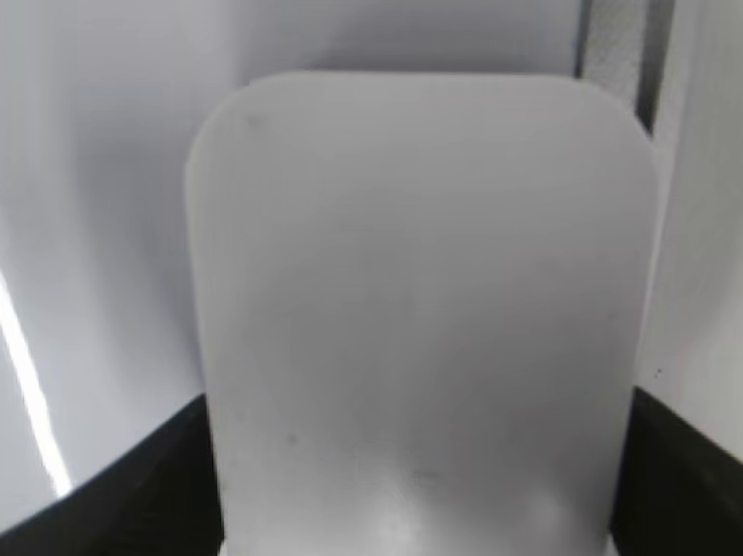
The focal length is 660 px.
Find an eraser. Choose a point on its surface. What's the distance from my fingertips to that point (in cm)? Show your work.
Where the fingertips would meet: pixel (417, 435), depth ≈ 12.1 cm
Eraser: pixel (421, 349), depth ≈ 9.4 cm
Ahead = object depth − fingertip depth = 9.4 − 12.1 = -2.7 cm
Right of the fingertips ≈ 0.1 cm
Down from the fingertips ≈ -1.8 cm
Distance = √(ahead² + right² + down²) = √((-2.7)² + 0.1² + (-1.8)²) = 3.2 cm
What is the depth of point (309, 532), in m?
0.10
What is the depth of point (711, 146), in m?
0.12
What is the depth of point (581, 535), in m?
0.11
